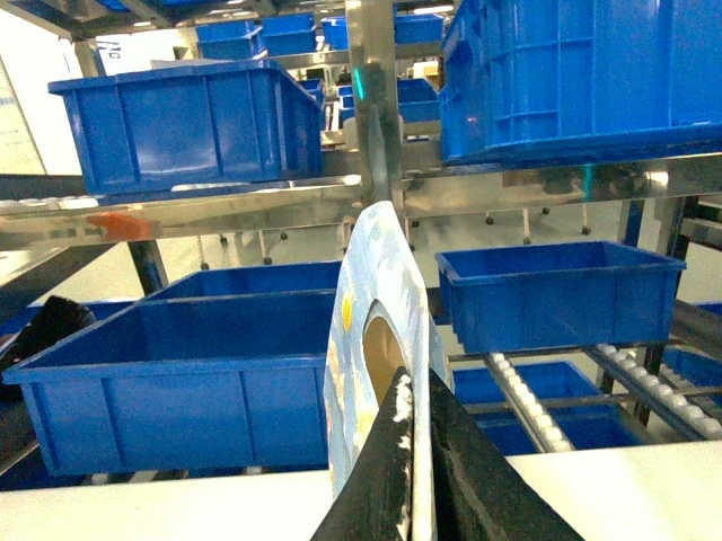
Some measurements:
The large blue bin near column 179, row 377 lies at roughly 60 cm from the camera.
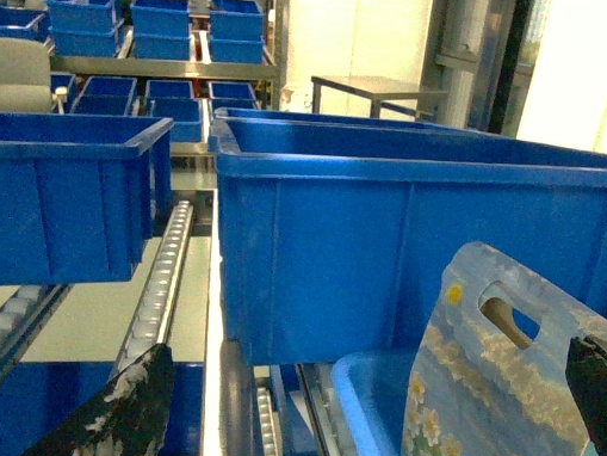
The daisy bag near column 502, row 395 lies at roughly 23 cm from the camera.
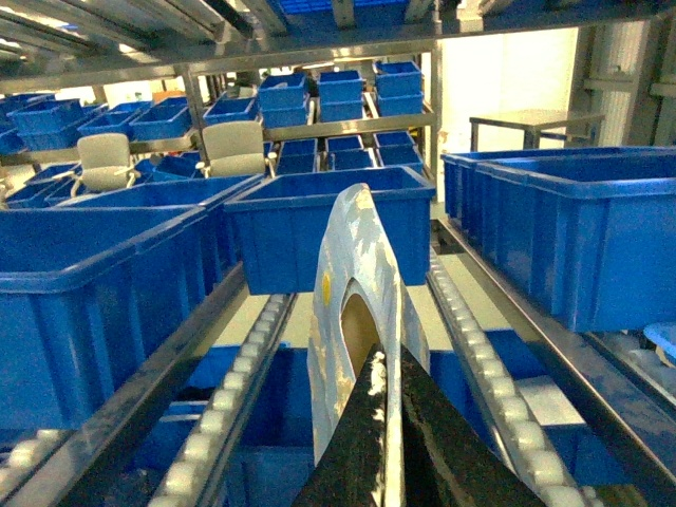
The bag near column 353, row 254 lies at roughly 13 cm from the camera.
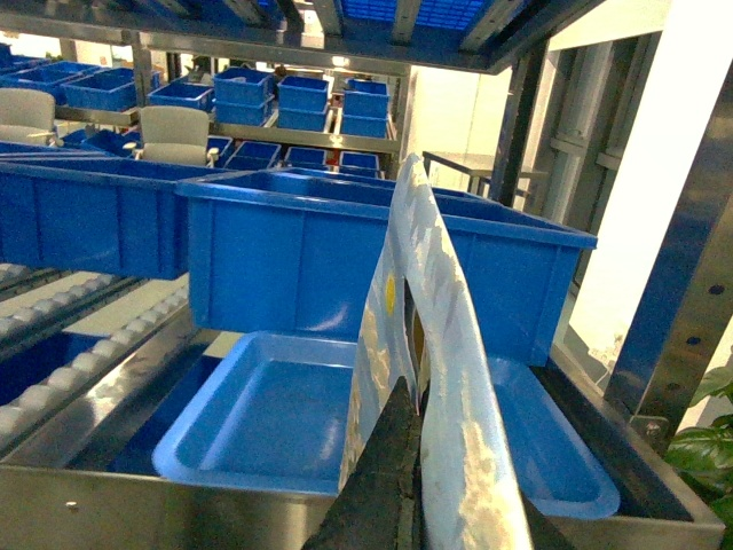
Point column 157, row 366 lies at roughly 45 cm from the camera.
